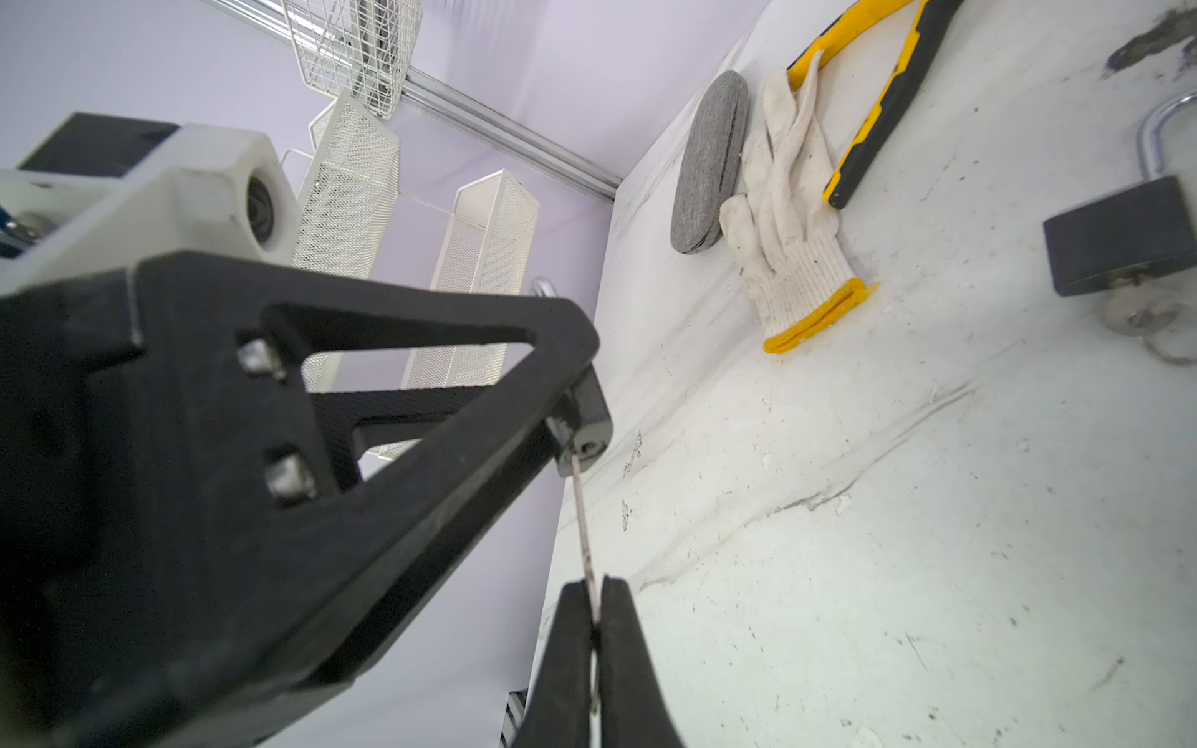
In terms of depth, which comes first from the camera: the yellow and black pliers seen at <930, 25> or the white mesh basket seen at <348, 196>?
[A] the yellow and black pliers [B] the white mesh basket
A
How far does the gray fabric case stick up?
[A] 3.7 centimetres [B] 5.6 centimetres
A
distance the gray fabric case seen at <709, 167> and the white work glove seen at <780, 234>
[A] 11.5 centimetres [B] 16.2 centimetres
A
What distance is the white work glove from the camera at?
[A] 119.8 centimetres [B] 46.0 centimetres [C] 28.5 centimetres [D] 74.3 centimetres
C
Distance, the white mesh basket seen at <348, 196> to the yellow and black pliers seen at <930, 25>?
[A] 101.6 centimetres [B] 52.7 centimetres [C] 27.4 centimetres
B
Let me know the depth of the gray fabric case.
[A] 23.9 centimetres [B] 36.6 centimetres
B
